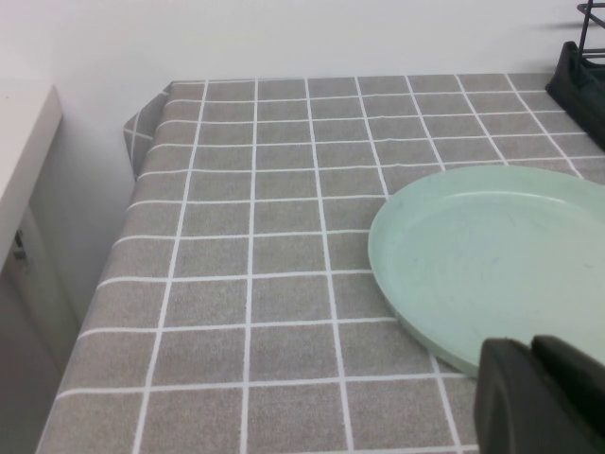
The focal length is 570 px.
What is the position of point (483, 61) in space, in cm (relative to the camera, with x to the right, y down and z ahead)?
(18.4, -17.3, 57.2)

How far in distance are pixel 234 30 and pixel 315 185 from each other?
7.88 inches

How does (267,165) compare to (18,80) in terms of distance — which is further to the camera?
(18,80)

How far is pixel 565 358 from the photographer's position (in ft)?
0.324

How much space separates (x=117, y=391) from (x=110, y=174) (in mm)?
388

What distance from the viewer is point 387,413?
11.15 inches

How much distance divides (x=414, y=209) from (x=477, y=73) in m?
0.243

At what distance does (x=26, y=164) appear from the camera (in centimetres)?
49.5

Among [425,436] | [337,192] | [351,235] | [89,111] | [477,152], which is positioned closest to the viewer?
[425,436]

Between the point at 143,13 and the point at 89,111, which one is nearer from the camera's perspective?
the point at 143,13

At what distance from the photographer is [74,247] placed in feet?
2.298

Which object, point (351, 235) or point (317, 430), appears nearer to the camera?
point (317, 430)

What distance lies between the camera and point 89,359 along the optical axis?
0.309 meters

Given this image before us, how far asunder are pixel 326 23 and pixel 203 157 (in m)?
0.186

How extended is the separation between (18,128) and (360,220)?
0.323 meters

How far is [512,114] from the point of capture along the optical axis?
0.519 m

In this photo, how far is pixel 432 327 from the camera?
32.6 cm

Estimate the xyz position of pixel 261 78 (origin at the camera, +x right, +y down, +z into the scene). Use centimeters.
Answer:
(-3.8, -15.7, 57.7)

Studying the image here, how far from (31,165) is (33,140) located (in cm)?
2.6

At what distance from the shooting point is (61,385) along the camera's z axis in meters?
0.298

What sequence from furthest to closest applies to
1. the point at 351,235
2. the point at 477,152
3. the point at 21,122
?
the point at 21,122 > the point at 477,152 > the point at 351,235

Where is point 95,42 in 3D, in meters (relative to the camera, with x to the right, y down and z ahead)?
(-0.190, -0.181, 0.539)

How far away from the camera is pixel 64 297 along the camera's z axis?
0.688m
